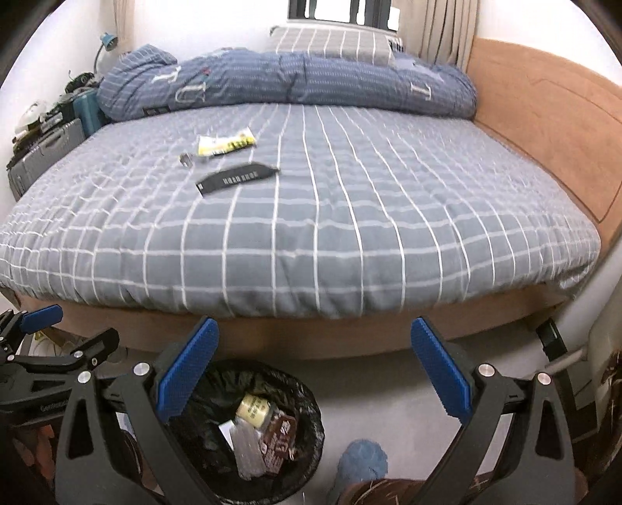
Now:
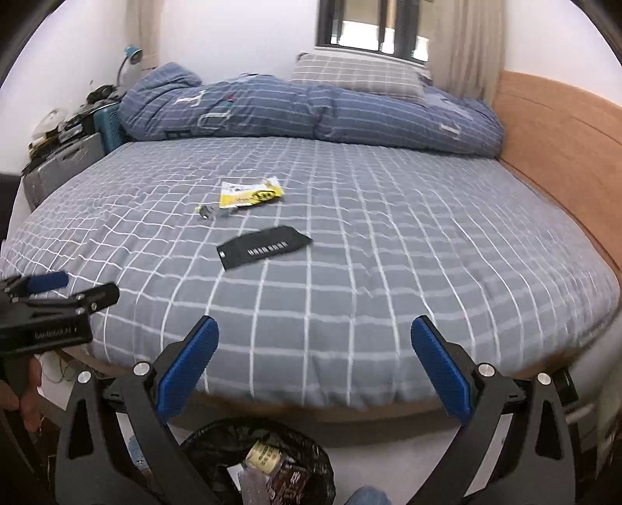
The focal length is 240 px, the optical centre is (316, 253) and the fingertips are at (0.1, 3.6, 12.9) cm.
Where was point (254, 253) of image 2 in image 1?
[228, 181]
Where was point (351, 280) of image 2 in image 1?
[315, 195]
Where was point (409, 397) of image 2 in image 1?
[380, 305]
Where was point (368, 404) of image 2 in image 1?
[340, 310]
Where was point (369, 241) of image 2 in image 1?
[334, 171]
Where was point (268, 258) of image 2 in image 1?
[240, 184]
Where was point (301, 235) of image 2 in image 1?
[270, 168]
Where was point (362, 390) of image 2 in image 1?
[331, 291]
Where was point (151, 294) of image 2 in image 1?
[136, 224]
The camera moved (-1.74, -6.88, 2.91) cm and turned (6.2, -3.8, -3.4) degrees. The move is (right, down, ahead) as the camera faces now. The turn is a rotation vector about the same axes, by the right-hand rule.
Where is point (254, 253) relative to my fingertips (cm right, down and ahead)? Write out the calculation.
In image 1: (228, 181)
Lens distortion: too large to triangulate
Depth by eye ≈ 28.7 cm
Right of the camera ≈ -7.7 cm
Down from the camera ≈ 0.0 cm
Offset = (right, down, depth) − fingertips = (-7.7, 0.0, 28.7) − (0.1, 3.6, 12.9) = (-7.8, -3.6, 15.8) cm
Would closing now pinch that exact spot? no
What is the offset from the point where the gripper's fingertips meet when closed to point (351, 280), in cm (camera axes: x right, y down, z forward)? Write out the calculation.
In image 1: (315, 195)
Lens distortion: small
Without the rotation = (315, 195) rotated by (-6.2, 3.8, 3.4) degrees = (333, 222)
Shift in y = 222 − 280 = -58 px
Pixels from centre = 222 − 253 = -31 px
Depth = (focal length × move down − pixels from centre × move ahead) ÷ shift = (240 × (-6.88) − (-31) × 2.91) ÷ (-58) = (-1651.2 − (-90.21)) ÷ (-58) = -1560.99 ÷ (-58) = 26.9 cm
Right of the camera = (x − centre x) × depth ÷ focal length = (351 − 316) × 26.9 ÷ 240 = 3.9 cm
Down from the camera = (y − centre y) × depth ÷ focal length = (280 − 253) × 26.9 ÷ 240 = 3.0 cm
Offset = (right, down, depth) − fingertips = (3.9, 3.0, 26.9) − (0.1, 3.6, 12.9) = (3.8, -0.6, 14.0) cm
Would closing now pinch that exact spot? no
